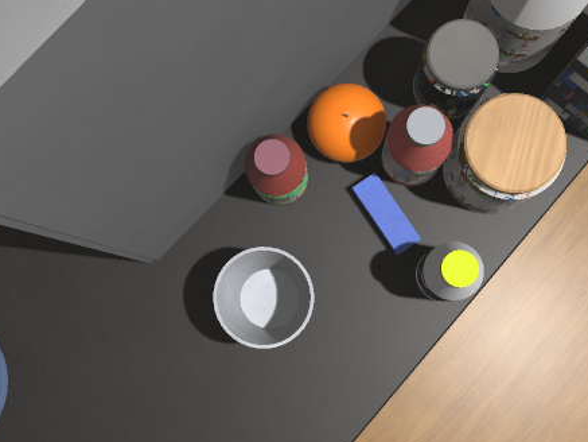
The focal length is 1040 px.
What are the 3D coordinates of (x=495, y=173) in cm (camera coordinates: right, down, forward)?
(16.2, -3.9, 84.8)

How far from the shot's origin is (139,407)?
992mm

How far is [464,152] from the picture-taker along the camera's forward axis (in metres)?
0.855

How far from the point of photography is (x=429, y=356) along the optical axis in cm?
187.3

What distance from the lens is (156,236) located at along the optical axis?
0.905 metres

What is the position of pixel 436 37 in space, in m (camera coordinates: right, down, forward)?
(0.119, -0.154, 0.874)

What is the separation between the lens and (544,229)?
1884 mm

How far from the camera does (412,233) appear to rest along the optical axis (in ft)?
3.206

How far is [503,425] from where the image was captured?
185.8cm

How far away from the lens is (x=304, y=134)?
1008 mm

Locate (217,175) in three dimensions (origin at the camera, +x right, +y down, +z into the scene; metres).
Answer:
(-0.067, -0.040, 0.913)

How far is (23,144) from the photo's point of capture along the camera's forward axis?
47.8cm
